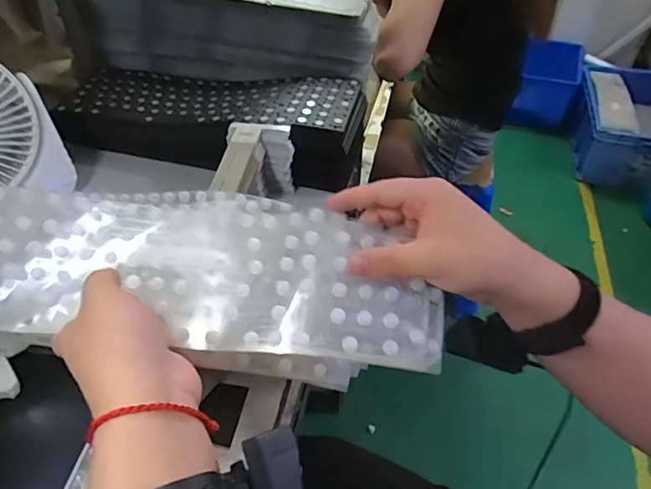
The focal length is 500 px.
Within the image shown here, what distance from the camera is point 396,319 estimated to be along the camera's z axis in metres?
0.353

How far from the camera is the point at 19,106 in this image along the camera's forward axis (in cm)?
50.6

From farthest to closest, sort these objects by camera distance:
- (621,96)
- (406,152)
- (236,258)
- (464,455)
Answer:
(621,96), (406,152), (464,455), (236,258)

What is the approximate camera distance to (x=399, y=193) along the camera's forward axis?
364mm

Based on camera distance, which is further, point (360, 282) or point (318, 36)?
point (318, 36)

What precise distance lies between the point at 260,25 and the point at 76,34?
247mm

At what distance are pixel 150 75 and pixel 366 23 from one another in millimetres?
304

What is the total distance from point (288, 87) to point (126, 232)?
0.310 meters

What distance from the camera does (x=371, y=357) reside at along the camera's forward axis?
1.131 ft

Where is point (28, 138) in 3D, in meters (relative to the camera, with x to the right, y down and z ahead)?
(-0.311, -0.111, 0.523)

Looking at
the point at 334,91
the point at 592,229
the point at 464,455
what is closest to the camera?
the point at 334,91

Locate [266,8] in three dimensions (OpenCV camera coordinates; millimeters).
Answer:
(-77, -306, 648)

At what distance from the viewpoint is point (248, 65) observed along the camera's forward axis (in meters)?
0.728

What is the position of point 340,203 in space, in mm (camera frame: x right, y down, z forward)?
(12, -31, 378)

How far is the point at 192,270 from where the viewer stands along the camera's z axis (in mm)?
395

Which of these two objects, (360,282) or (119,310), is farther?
(360,282)

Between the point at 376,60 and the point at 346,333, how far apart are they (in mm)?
598

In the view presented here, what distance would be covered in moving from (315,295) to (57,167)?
378 mm

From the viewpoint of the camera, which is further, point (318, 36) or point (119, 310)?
point (318, 36)

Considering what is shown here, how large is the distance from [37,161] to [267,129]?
251 millimetres

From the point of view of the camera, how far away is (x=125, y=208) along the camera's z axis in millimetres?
409

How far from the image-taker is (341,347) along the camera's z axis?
0.344 meters

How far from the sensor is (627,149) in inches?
84.28
